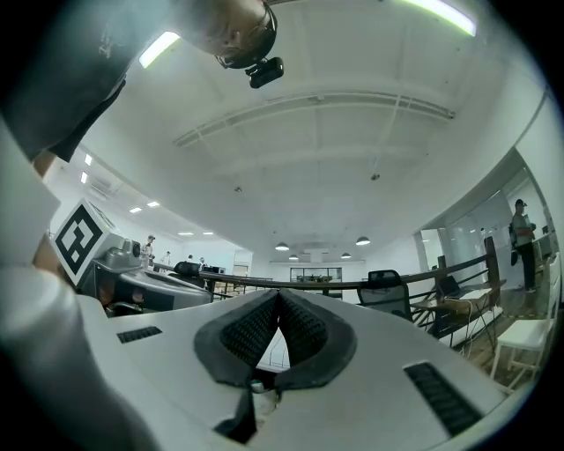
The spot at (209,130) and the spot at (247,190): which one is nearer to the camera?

spot at (209,130)

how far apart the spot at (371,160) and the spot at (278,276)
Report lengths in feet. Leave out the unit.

19.9

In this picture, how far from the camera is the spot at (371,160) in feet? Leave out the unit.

8.5

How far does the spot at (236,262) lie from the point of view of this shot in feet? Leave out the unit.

17.3

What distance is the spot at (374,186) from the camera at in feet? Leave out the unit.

10.8

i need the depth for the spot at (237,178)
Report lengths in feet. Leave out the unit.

11.1

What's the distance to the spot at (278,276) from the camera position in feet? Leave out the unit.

20.9

